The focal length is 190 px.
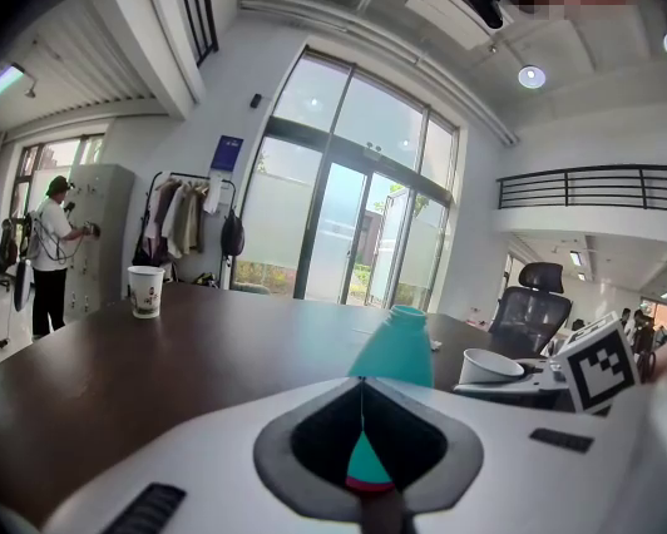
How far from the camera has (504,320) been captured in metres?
0.942

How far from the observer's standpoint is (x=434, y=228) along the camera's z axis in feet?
10.604

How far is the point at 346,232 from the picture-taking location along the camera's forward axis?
2.835 m

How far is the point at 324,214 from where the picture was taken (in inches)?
107.09

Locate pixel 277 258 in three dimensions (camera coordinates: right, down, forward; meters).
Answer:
(-0.777, -0.117, 2.626)

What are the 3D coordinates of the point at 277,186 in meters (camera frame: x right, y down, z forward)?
(-0.778, -1.113, 2.515)

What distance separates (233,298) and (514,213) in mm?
4597

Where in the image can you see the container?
(394, 351)

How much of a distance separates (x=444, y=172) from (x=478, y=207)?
0.981 m

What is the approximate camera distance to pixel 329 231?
2766mm

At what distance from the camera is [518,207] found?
2.678 meters

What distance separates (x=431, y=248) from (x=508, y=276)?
116.56 inches

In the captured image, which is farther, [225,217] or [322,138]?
[322,138]

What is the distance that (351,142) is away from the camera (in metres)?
2.614

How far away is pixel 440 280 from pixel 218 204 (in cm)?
360.7

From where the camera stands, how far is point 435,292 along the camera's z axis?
126.17 inches

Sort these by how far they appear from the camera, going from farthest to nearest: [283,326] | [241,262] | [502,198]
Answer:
[502,198]
[241,262]
[283,326]

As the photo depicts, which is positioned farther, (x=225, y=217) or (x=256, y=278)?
(x=256, y=278)
